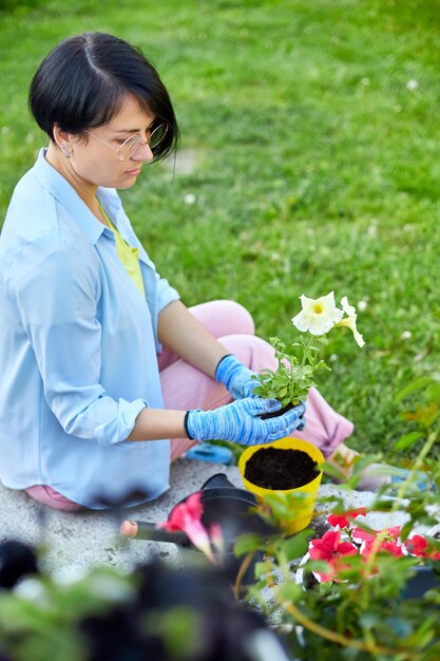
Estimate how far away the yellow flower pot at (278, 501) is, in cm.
229.2
